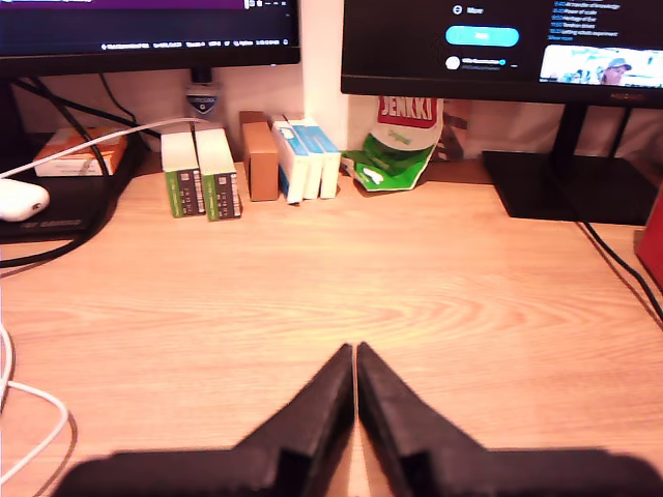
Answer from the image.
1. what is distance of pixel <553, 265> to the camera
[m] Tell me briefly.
About 0.413 m from the camera.
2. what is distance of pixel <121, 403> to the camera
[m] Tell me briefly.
About 0.270 m from the camera.
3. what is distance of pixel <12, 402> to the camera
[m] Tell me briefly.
About 0.267 m from the camera.
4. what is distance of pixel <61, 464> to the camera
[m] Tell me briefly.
About 0.236 m from the camera.
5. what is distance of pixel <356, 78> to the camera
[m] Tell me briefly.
About 0.472 m from the camera.
